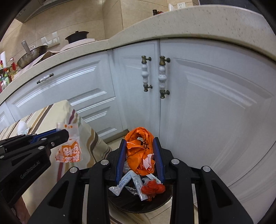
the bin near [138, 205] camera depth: 0.275 m
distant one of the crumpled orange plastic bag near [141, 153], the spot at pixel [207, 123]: The spot at pixel [207, 123]
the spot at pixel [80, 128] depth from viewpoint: 0.354 m
